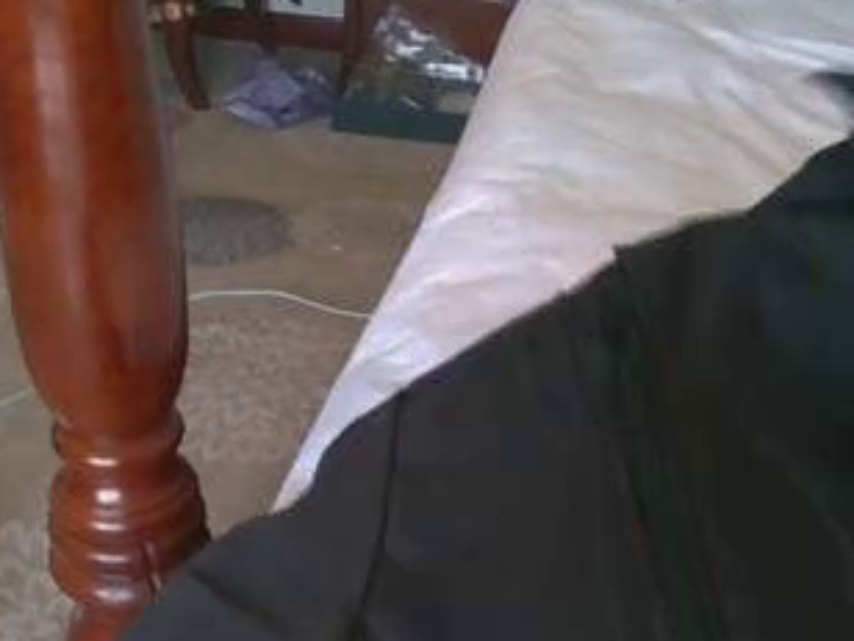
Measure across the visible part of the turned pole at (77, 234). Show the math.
True span ≈ 9.0 cm
Edge pixels: (4, 246), (177, 220)
Apparent span = sqrt((177 - 4)^2 + (246 - 220)^2) = 175 px
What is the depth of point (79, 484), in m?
0.651
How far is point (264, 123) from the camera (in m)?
2.790
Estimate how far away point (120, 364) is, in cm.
60.4
